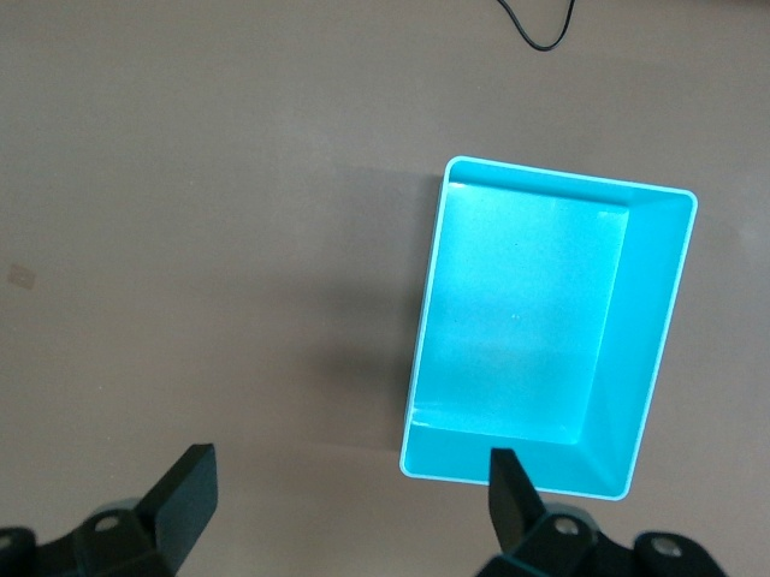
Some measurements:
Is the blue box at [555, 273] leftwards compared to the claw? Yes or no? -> No
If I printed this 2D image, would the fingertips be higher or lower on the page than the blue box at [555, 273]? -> In the 2D image, the fingertips appear lower than the blue box at [555, 273].
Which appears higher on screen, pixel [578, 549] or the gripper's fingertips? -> The gripper's fingertips are higher in the picture.
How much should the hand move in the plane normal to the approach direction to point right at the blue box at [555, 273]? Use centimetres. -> It's 20.8 centimetres right and 3.6 centimetres up in the gripper's frame.
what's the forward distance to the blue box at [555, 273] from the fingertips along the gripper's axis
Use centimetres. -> Roughly 38.0 centimetres ahead of the tips.
